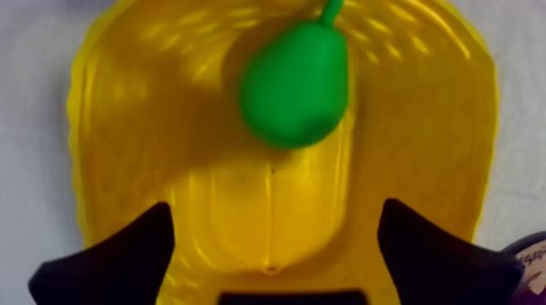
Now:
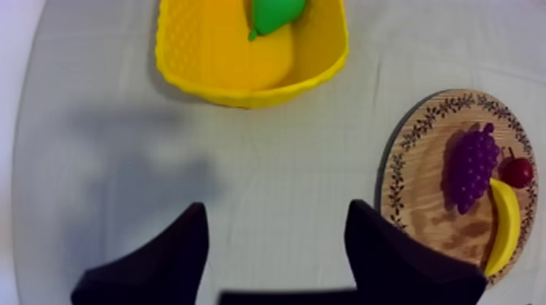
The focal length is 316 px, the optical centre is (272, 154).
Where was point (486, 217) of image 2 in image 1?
out of view
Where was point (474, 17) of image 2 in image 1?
out of view
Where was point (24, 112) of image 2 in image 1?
out of view
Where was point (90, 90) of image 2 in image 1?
[31, 220]
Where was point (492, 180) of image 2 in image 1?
out of view
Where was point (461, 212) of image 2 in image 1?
out of view
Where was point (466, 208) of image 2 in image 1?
out of view
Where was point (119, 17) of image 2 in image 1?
[44, 100]
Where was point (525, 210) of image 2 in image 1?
out of view
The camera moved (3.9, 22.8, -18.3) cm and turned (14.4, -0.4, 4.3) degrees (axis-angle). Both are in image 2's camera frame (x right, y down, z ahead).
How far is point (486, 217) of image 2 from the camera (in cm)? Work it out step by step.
In image 1: out of view, so can't triangulate
Estimated depth: about 41.1 cm
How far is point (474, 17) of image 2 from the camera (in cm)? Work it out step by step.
In image 1: out of view, so can't triangulate
Estimated depth: about 43.8 cm
